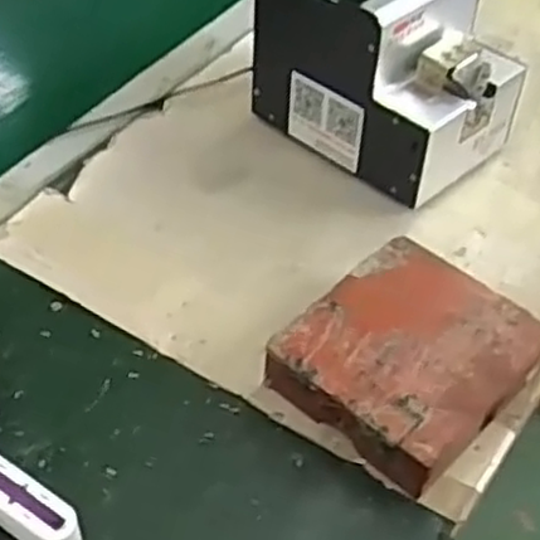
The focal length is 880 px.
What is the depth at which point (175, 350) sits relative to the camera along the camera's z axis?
0.606m

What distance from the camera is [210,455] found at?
550 millimetres

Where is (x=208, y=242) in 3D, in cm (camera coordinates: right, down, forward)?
(-4.8, -2.1, 67.9)

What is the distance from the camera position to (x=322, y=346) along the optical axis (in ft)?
1.826

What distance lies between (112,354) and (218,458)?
110 mm

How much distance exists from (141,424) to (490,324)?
0.771ft

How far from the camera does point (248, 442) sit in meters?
0.556

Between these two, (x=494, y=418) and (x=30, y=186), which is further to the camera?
(x=30, y=186)

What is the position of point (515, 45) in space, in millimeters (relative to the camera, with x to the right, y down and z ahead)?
(233, -212, 877)

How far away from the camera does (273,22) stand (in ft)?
2.345

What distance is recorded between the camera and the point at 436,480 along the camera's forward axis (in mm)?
537

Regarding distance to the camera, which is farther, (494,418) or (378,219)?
(378,219)

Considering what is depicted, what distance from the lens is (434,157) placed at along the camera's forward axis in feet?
2.227

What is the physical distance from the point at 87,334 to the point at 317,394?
17.4 cm

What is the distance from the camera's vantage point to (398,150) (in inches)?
26.73

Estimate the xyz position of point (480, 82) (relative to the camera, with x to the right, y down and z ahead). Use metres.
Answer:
(0.158, -0.141, 0.692)

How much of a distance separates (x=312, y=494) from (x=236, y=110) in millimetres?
388

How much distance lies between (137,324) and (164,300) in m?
0.029

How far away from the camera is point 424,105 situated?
0.678 meters

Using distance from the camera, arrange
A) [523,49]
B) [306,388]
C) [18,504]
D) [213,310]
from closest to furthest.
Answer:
[18,504] → [306,388] → [213,310] → [523,49]

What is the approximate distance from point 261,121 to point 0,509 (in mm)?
428

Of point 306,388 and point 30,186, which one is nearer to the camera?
point 306,388

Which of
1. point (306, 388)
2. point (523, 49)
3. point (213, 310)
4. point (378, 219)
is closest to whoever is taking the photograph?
point (306, 388)
